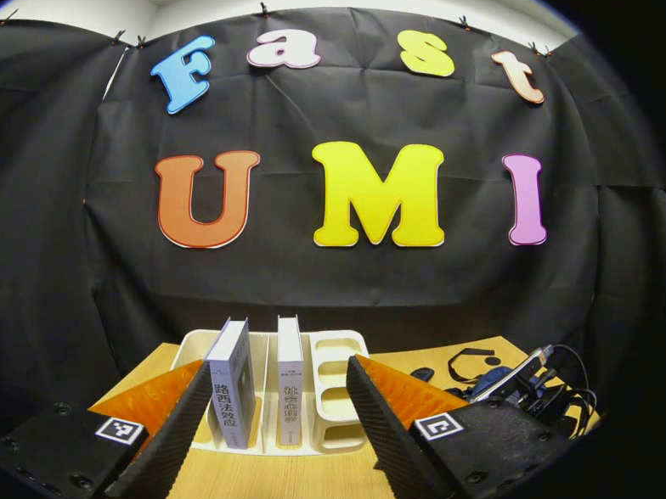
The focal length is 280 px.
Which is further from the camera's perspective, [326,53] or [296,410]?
[326,53]

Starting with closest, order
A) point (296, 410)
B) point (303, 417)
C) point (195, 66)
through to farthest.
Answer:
point (296, 410) < point (303, 417) < point (195, 66)

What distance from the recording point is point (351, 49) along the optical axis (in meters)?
0.574

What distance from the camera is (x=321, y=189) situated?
1.991ft

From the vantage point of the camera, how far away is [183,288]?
0.608 metres

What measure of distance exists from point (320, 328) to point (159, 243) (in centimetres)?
48.6

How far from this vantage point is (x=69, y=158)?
428 millimetres

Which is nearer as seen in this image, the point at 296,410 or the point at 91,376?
the point at 296,410

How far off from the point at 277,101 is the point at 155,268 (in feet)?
1.955

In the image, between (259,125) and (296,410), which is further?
(259,125)

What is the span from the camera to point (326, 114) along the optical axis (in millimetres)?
587

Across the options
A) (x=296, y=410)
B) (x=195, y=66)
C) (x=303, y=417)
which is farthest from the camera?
(x=195, y=66)

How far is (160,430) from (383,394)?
0.092m

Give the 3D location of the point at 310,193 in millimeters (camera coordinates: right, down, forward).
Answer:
(-49, -146, 608)

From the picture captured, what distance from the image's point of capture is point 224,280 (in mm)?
614

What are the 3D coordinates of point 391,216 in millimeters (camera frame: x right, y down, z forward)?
(139, -86, 623)

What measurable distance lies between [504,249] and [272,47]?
3.032ft

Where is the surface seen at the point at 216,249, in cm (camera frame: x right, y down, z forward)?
(-28.0, -0.1, 60.4)

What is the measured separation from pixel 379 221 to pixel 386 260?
0.107 m

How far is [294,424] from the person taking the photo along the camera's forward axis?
1.079 feet

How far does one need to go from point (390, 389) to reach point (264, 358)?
40.8cm

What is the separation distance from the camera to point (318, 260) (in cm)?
62.4

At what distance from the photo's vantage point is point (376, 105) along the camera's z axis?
0.590 metres
